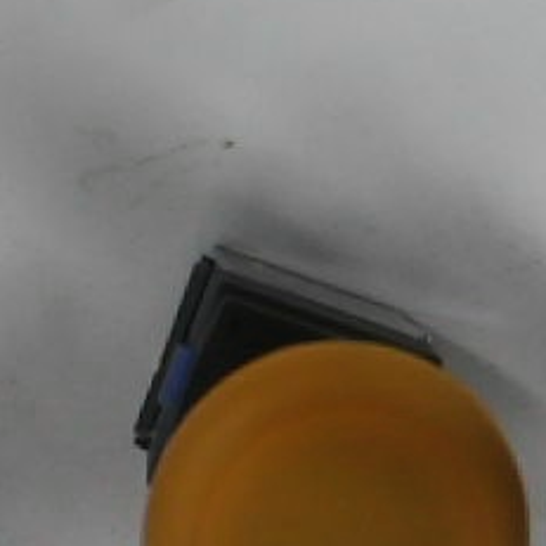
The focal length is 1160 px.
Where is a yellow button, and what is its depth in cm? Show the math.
Position in the image: (334, 530)
Edge pixels: (145, 537), (528, 537)
Size in the image = 528 - 145 = 383 px
Real size ≈ 3.9 cm
Depth = focal length × real size / size in the image = 1160 × 3.9 / 383 = 11.8 cm
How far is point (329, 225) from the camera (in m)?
0.187
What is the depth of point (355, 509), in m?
0.115
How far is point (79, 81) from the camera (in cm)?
18.2
